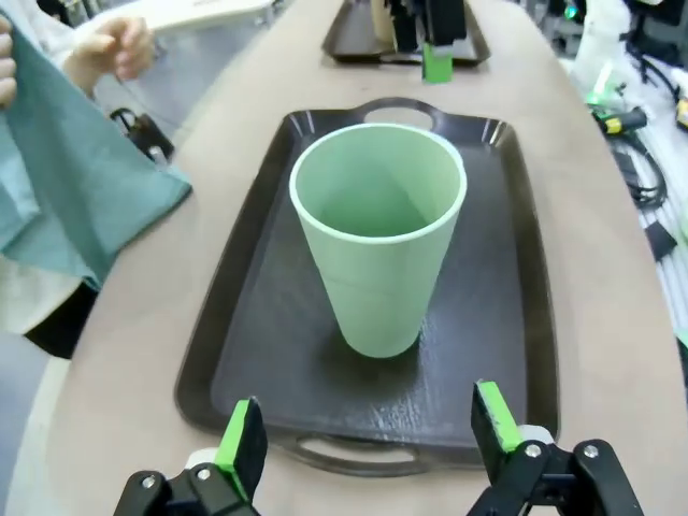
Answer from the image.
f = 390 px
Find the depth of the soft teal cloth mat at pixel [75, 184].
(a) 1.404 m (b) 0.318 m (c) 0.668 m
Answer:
b
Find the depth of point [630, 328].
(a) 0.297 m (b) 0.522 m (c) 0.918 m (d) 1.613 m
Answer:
a
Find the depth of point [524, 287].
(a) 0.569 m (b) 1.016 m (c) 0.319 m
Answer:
c
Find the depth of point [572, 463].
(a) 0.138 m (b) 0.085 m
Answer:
b
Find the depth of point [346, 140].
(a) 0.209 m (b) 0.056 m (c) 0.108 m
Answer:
a
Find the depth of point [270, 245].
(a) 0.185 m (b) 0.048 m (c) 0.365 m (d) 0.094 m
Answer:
c
